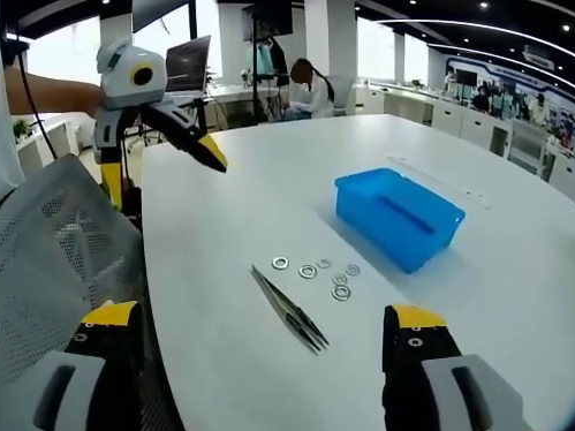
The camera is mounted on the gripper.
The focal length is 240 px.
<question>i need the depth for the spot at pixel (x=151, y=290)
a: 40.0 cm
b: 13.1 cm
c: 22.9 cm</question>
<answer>c</answer>
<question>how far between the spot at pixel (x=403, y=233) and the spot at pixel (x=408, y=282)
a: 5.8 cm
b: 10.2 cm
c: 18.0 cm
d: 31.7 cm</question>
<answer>a</answer>
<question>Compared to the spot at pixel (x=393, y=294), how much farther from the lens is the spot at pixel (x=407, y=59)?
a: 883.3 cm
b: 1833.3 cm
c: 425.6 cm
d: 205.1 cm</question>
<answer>c</answer>
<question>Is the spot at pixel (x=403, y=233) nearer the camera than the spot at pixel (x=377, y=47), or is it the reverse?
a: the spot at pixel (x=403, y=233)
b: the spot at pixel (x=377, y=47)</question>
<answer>a</answer>
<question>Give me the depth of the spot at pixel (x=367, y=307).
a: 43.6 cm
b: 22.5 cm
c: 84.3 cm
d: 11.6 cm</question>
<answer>b</answer>
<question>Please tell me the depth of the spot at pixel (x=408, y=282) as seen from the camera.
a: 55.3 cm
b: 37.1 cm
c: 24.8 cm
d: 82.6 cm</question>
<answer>c</answer>
